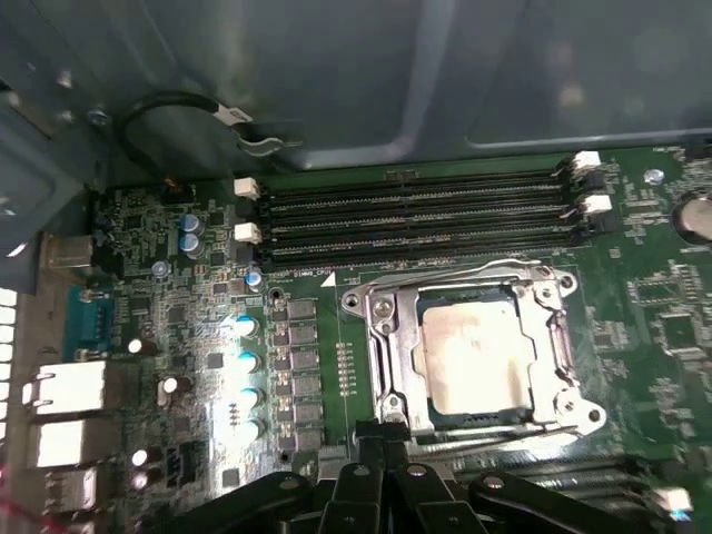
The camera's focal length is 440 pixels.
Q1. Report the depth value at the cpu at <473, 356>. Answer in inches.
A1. 7.1 in

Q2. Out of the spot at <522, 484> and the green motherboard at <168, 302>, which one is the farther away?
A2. the green motherboard at <168, 302>

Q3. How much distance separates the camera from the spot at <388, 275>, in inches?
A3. 7.7 in

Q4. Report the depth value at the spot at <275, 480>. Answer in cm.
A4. 10.9 cm

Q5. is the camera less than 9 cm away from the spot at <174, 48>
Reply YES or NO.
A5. NO

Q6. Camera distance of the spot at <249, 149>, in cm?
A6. 18.8 cm

